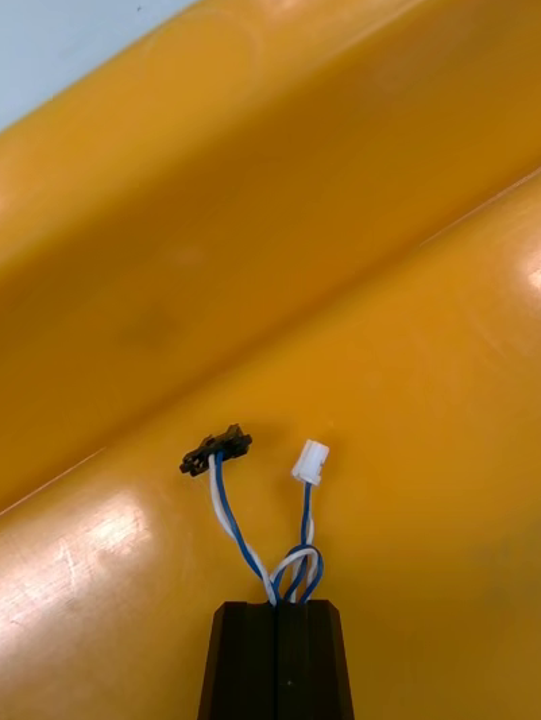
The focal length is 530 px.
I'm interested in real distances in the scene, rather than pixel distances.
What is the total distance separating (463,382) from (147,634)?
0.271ft

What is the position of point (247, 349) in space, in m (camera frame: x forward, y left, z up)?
(0.112, 0.005, 0.002)

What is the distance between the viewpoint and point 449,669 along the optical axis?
0.099 meters

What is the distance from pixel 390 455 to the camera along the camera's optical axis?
0.108m

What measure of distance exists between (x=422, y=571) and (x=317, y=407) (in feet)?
0.125

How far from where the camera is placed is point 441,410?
0.108m

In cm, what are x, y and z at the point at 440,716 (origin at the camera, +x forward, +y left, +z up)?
(9.8, -3.2, -6.7)

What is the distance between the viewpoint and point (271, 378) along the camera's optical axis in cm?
11.4

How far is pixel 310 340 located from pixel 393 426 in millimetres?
25

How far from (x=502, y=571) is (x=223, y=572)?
5.5 cm

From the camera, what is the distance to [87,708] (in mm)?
107

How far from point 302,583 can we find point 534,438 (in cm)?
5.4

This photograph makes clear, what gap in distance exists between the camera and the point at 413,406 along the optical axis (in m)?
0.109

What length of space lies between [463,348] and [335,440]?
33 mm

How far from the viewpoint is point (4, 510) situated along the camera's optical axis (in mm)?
116

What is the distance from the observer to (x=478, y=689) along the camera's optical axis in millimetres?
98

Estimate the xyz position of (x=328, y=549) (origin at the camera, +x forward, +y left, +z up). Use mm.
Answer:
(106, -12, -38)

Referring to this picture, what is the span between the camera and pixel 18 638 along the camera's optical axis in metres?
0.112
